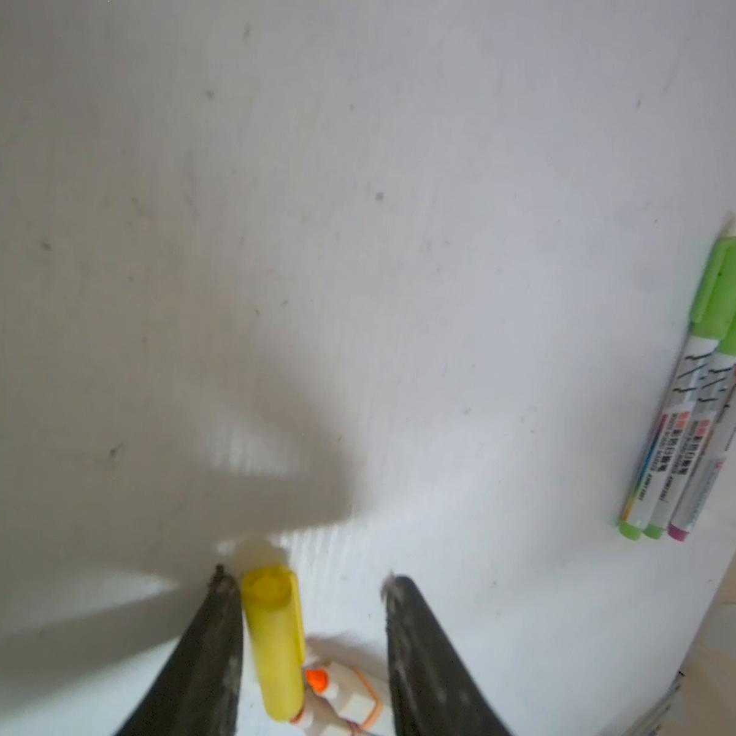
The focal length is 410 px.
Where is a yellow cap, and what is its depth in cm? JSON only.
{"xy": [270, 636], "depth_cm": 9.6}
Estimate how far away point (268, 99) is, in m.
0.07
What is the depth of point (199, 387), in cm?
7.7
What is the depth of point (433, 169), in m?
0.09
